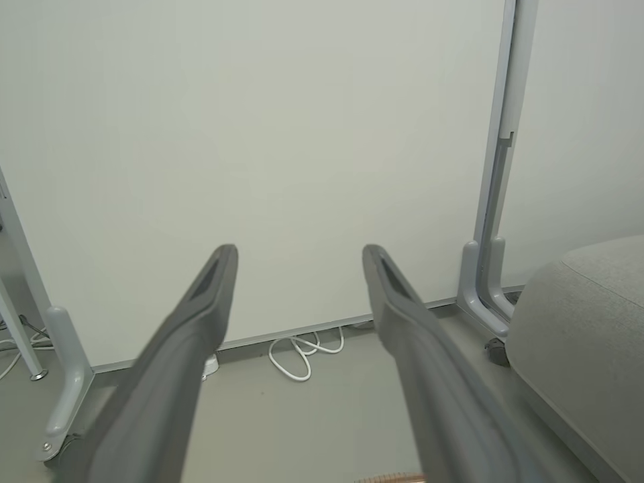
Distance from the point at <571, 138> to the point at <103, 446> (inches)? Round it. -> Around 41 in
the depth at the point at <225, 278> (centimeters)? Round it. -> Around 9 cm
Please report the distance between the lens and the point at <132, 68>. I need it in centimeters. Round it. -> Around 52 cm
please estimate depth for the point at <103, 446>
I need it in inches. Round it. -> Around 2 in
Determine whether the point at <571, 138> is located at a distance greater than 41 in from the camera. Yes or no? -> No
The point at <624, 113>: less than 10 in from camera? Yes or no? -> No
